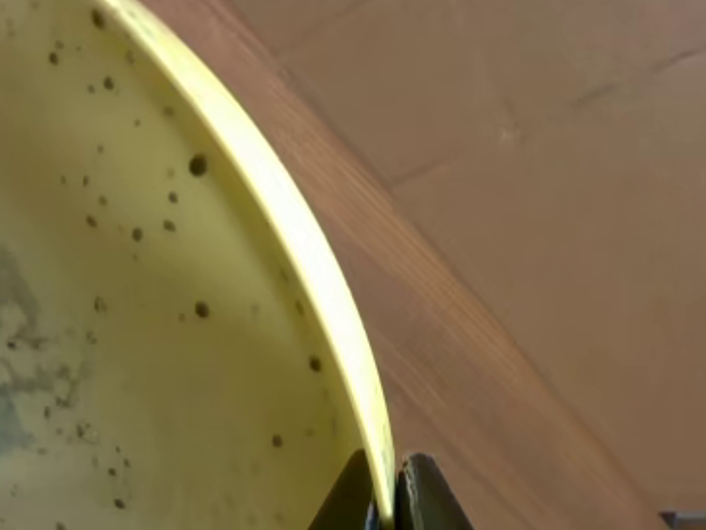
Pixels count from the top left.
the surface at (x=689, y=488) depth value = 31.3 inches
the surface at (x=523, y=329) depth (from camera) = 25.7 inches
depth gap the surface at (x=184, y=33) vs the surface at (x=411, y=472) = 13.4 inches
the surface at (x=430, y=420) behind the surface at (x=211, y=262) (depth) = 16.1 inches
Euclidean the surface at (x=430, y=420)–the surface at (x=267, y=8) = 13.5 inches
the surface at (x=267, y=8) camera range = 18.3 inches
